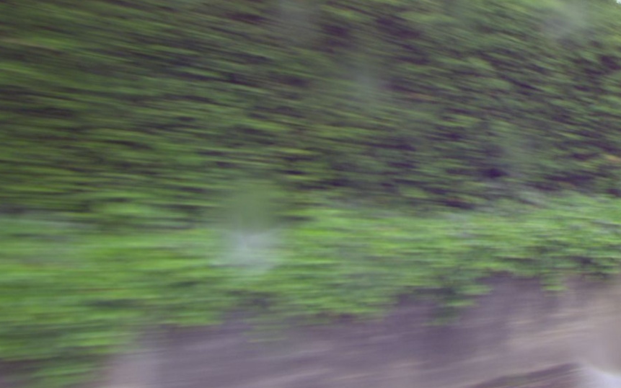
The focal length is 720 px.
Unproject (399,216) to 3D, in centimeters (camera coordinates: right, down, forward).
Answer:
(71, 17, 567)

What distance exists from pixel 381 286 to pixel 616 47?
398 centimetres

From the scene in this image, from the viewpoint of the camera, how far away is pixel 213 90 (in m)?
4.85

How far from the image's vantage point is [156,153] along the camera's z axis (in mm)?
4659

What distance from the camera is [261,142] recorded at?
504 centimetres

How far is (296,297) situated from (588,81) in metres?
4.17

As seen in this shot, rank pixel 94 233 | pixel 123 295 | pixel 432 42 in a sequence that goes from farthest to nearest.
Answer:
pixel 432 42 → pixel 94 233 → pixel 123 295

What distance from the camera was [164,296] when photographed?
4.08 m

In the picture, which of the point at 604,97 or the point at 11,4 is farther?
the point at 604,97

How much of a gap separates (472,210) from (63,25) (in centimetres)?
328

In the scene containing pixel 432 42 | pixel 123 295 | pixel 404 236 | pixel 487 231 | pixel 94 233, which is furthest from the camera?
pixel 432 42

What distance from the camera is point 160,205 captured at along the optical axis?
4.67 metres

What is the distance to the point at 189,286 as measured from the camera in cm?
418

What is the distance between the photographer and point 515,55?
6388 millimetres

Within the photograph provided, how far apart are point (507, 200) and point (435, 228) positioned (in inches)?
56.6

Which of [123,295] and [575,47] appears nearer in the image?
[123,295]

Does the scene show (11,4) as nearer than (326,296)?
Yes

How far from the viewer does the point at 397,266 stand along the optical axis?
487 centimetres

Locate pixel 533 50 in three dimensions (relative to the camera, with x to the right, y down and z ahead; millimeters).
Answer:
(2073, -1302, 6455)

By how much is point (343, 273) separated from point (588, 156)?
3.84m

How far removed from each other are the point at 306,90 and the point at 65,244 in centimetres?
196

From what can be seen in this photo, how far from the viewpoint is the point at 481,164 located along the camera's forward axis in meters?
6.48

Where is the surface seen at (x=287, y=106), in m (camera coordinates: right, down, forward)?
(-0.14, -0.59, 5.17)
